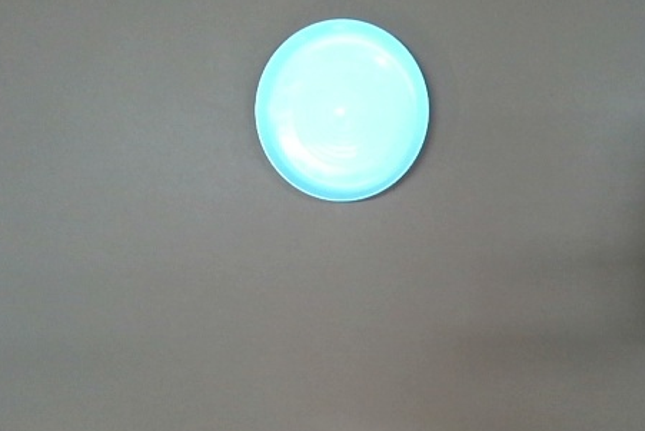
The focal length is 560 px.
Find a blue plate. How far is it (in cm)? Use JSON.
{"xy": [342, 110], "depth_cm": 59.7}
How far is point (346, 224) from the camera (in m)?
0.625
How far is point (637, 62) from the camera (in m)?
0.573
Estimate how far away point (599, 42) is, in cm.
57.1
